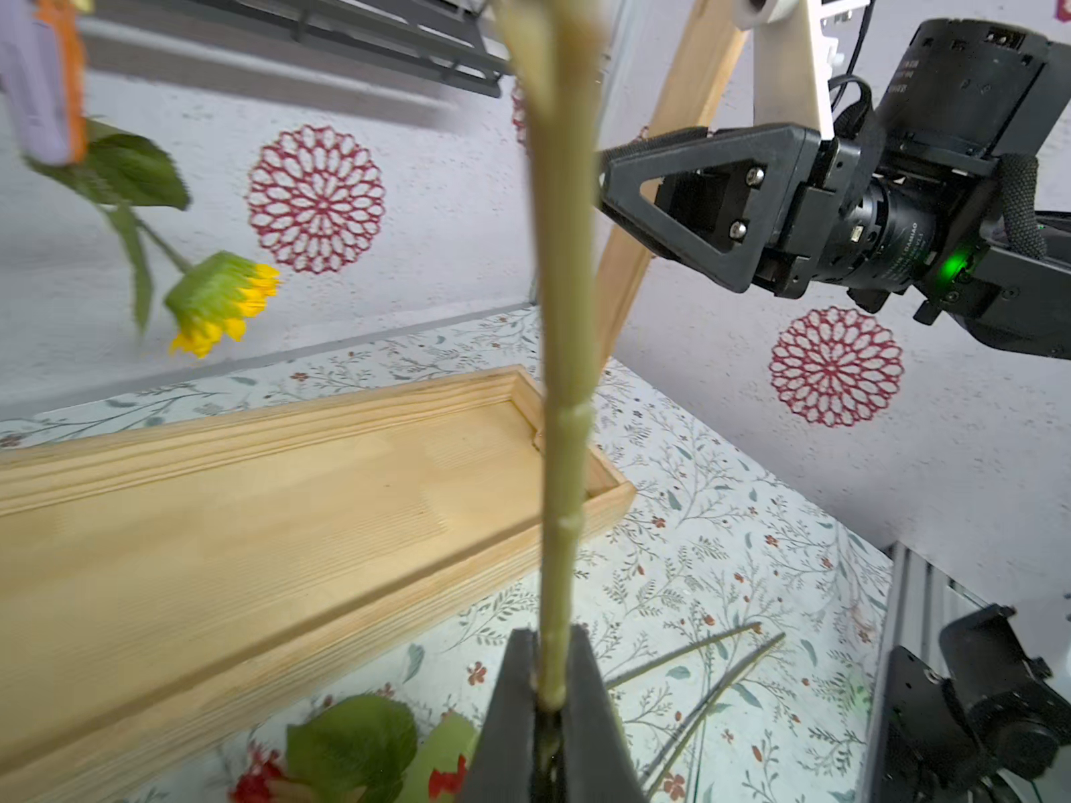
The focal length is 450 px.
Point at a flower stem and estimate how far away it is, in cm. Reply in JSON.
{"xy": [672, 656], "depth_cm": 41.4}
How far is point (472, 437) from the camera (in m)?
0.554
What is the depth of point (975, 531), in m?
0.617
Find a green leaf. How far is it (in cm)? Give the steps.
Pixel: (355, 748)
Edge pixels: (287, 748), (415, 748)
Size in pixels = 415 - 287 = 128 px
True size: about 7.9 cm
Depth = focal length * true size / size in pixels = 450 * 7.9 / 128 = 27.8 cm
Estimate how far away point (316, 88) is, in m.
0.487
